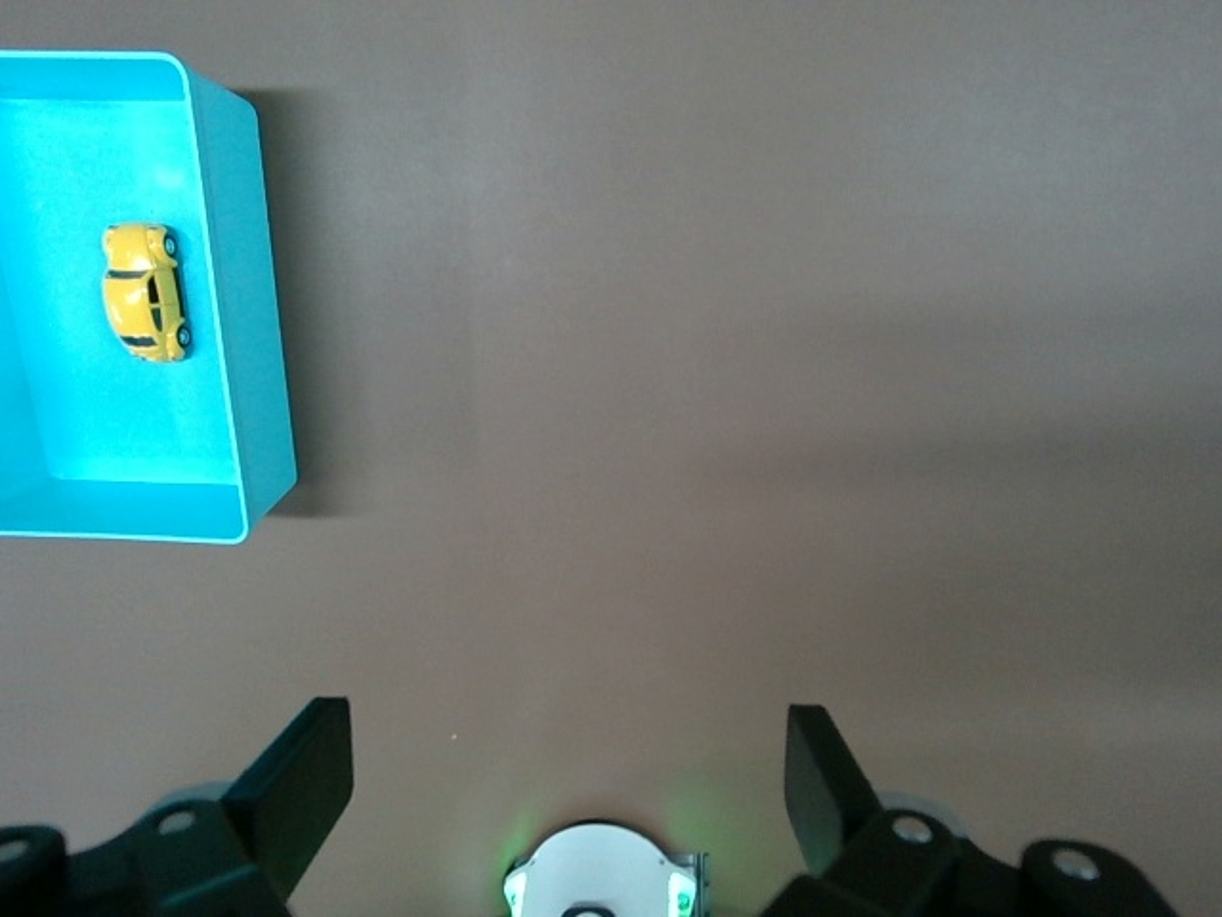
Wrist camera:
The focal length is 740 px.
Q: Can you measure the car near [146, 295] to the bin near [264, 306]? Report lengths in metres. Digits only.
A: 0.086
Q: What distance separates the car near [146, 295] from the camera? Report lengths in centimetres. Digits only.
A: 54.9
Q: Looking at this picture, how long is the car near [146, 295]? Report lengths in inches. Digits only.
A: 3.9
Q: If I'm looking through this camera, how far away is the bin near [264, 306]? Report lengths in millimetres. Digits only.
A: 558
